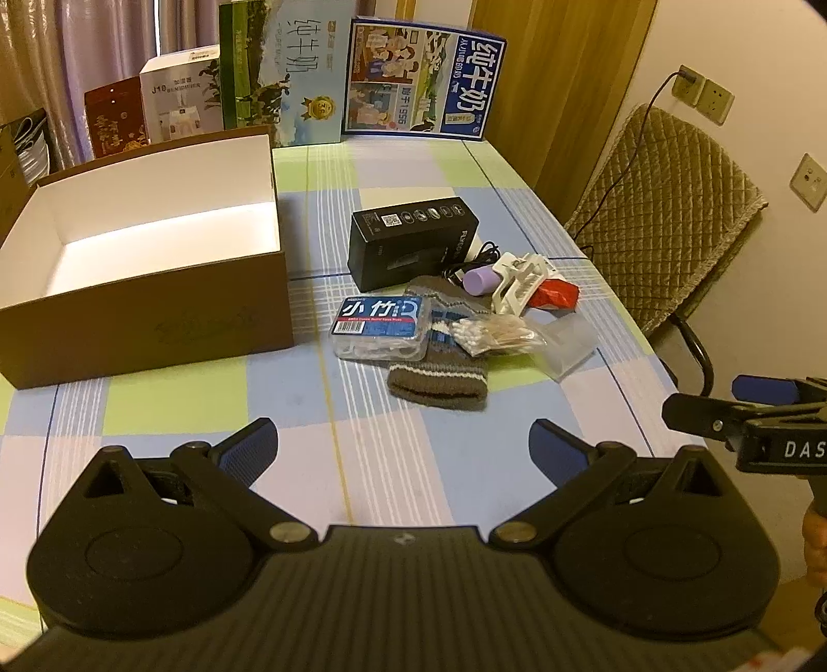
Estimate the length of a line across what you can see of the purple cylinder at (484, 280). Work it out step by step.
Real size ~ 4.2 cm
Opposite edges: (463, 286), (500, 277)
Size in pixels = sqrt((500 - 463)**2 + (286 - 277)**2) = 38 px
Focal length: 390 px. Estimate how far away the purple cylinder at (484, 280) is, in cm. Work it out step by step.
Depth = focal length * real size / size in pixels = 390 * 4.2 / 38 = 43.1 cm
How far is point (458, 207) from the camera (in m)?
0.399
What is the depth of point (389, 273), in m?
0.405
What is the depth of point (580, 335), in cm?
38.7
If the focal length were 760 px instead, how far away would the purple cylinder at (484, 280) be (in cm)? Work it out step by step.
Depth = focal length * real size / size in pixels = 760 * 4.2 / 38 = 84.0 cm
